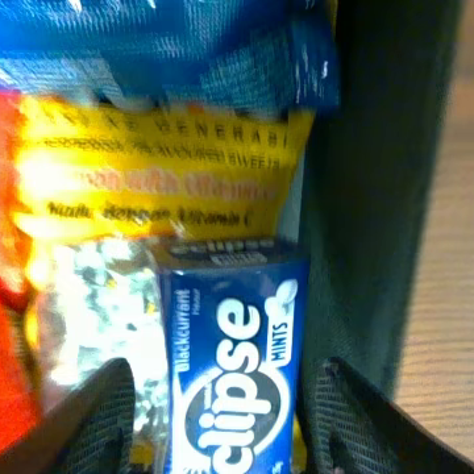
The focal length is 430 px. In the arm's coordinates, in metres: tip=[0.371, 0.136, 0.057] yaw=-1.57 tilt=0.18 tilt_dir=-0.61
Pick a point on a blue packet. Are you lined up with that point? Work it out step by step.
Blue packet: pixel (232, 281)
Where the gripper would land: (217, 370)
Offset right in the image ~ 0.003 m
Offset up in the image ~ 0.022 m
Image right, in the arm's axes = (cos(yaw), sin(yaw)) = (cos(-1.57), sin(-1.57)) = (0.001, -1.000)
Image up, in the arm's axes = (-sin(yaw), cos(yaw)) = (1.000, 0.001)
Move = offset right * image right + offset up * image up = 0.003 * (0.001, -1.000) + 0.022 * (1.000, 0.001) = (0.022, -0.003) m
Target = tip + move = (0.371, 0.136) + (0.022, -0.003) = (0.393, 0.133) m
Distance to move = sqrt(0.022**2 + (-0.003)**2) = 0.022 m
Lined up (within 0.02 m)? 0.022 >= 0.02, so no
